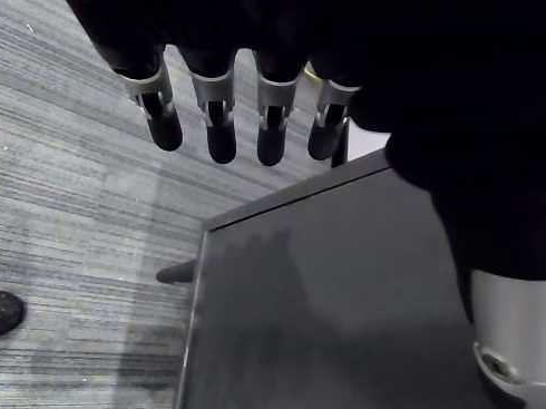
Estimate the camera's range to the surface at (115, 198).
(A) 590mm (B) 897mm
(A) 590mm
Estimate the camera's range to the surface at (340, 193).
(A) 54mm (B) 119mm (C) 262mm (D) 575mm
(C) 262mm
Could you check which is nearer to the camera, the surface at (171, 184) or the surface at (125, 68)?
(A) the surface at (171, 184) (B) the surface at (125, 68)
(B) the surface at (125, 68)
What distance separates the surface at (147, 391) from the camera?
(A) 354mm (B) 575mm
(B) 575mm
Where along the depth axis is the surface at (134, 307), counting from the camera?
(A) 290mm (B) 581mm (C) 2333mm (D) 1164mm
(B) 581mm
